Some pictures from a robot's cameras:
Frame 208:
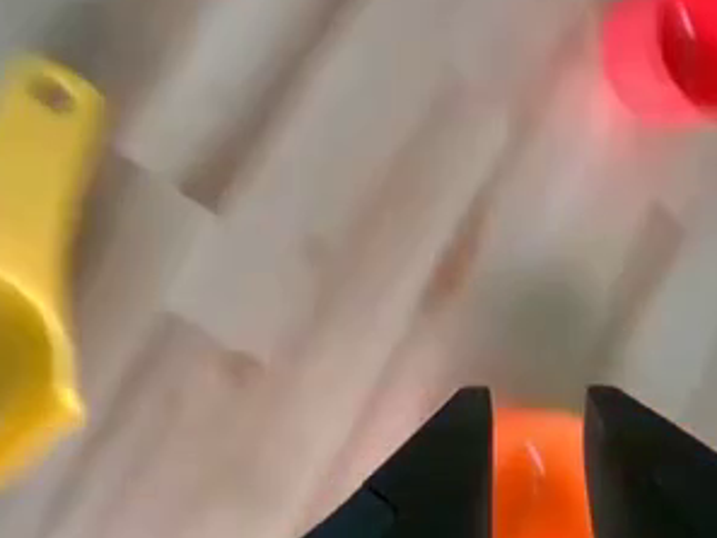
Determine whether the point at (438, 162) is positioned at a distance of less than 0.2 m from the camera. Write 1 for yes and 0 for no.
0
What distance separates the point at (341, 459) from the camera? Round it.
Around 0.33 m
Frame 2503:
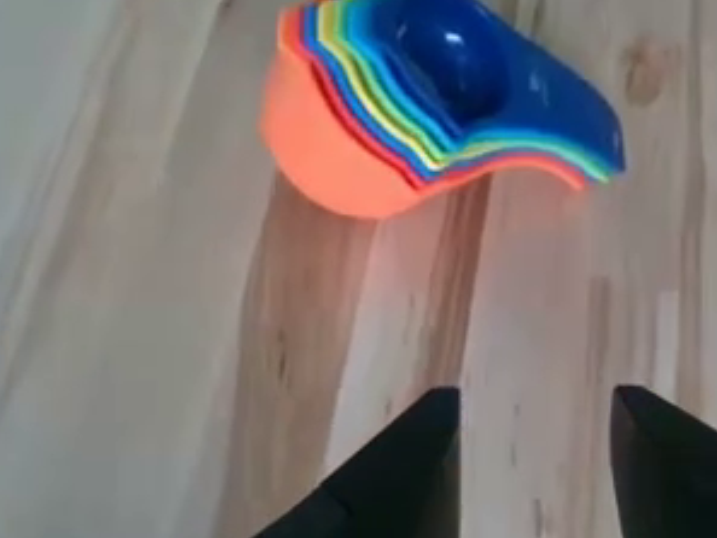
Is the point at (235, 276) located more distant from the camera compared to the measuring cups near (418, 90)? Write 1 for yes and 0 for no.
1
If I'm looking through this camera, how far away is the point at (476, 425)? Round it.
Around 0.29 m
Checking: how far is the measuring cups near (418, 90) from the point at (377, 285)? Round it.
Around 0.09 m
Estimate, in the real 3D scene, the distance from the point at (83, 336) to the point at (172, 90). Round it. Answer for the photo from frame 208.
Around 0.10 m
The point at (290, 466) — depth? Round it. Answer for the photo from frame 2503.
Around 0.28 m
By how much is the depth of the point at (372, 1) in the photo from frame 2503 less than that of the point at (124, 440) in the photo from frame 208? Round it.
0.04 m
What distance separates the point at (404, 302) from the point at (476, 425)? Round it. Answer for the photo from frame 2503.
Around 0.06 m
